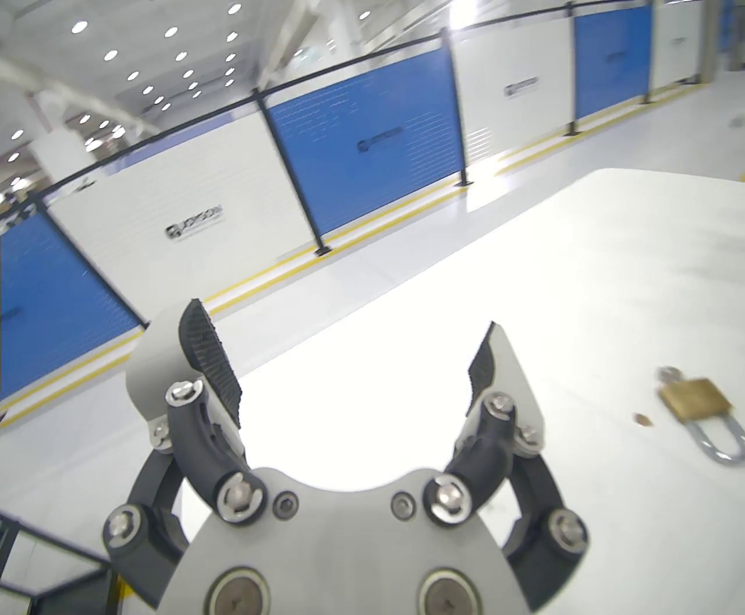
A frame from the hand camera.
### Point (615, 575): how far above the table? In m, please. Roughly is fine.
Approximately 0.00 m.

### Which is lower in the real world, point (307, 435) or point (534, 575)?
Point (307, 435).

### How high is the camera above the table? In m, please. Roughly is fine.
Approximately 0.27 m.

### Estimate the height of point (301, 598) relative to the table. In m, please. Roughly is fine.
Approximately 0.21 m.

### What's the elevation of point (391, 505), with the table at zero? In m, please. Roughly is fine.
Approximately 0.21 m.

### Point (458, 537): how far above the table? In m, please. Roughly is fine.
Approximately 0.20 m.

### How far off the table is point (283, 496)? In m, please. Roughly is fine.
Approximately 0.21 m.

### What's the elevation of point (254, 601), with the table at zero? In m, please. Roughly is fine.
Approximately 0.21 m.

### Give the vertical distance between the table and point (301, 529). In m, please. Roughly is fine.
Approximately 0.21 m.

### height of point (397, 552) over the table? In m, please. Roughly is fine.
Approximately 0.21 m.

